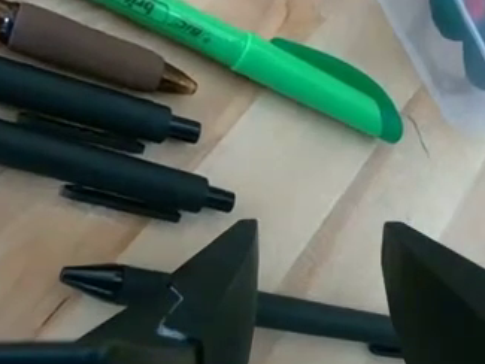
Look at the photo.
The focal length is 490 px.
Q: Moving a pointer rightward across the image, is the black pen at pixel column 303, row 318 reached after the green highlighter at pixel column 170, row 20?
a. no
b. yes
A: b. yes
Q: Which direction should the green highlighter at pixel column 170, row 20 be nudged, right or left, to bring it sideways toward the black pen at pixel column 303, row 318 in the picture?
a. left
b. right
A: b. right
Q: Gust hitting the brown pen at pixel column 21, row 26 on its centre-facing side: would it move left or right in the photo?
a. right
b. left
A: b. left
